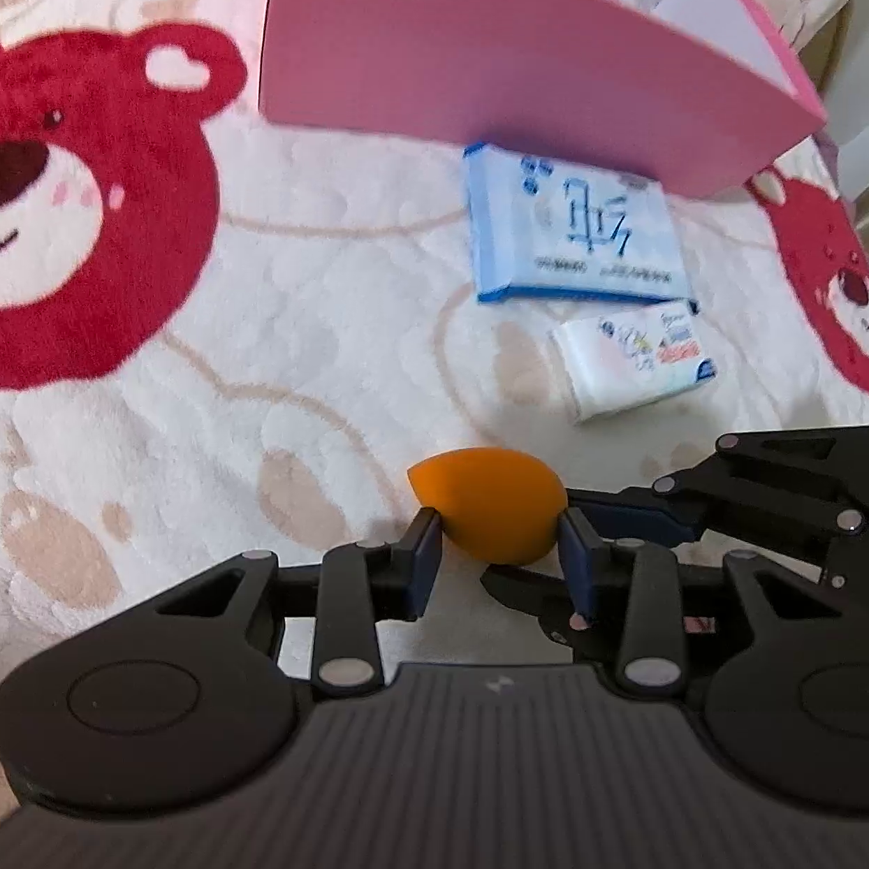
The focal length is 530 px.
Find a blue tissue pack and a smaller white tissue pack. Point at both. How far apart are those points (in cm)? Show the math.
Blue tissue pack: pixel (575, 234), depth ~ 23.9 cm
Smaller white tissue pack: pixel (638, 362), depth ~ 22.3 cm
Difference in the image plane ~ 6.8 cm
Depth difference = 23.9 - 22.3 = 1.6 cm
Distance = sqrt(difference in the image plane**2 + depth difference**2) = sqrt(6.8**2 + 1.6**2) = 7.0 cm
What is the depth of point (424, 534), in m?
0.121
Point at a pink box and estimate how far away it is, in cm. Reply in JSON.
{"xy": [491, 73], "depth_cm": 19.4}
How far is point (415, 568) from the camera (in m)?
0.105
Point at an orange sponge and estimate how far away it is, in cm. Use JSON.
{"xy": [491, 510], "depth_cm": 14.0}
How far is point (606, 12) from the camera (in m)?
0.160
